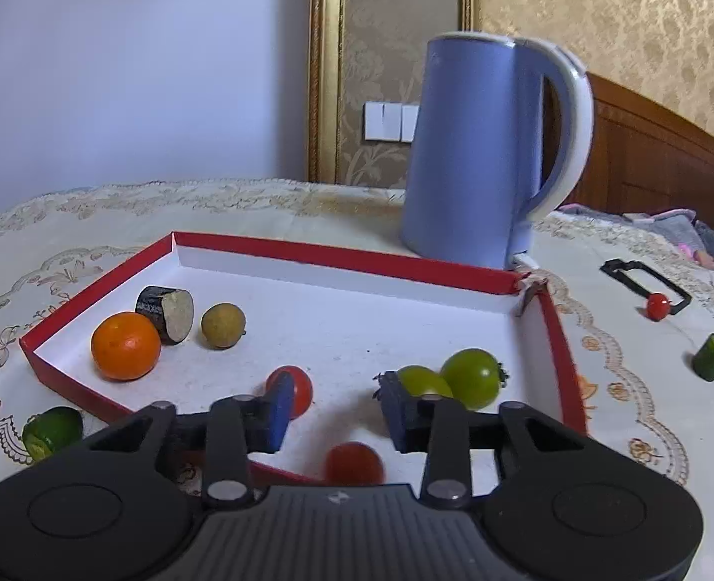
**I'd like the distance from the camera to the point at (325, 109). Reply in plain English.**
The point at (325, 109) sits 76.5 centimetres from the camera.

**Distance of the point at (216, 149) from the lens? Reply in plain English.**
Relative to the camera, the point at (216, 149) sits at a depth of 86.4 centimetres.

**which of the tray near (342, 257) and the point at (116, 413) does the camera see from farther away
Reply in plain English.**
Of the two, the tray near (342, 257) and the point at (116, 413), the farther is the tray near (342, 257).

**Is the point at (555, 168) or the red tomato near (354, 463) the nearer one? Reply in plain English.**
Weighing the point at (555, 168) against the red tomato near (354, 463) for camera distance, the nearer is the red tomato near (354, 463).

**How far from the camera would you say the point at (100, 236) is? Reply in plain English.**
From the lens, the point at (100, 236) is about 39.4 centimetres away.

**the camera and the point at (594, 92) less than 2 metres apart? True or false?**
True.

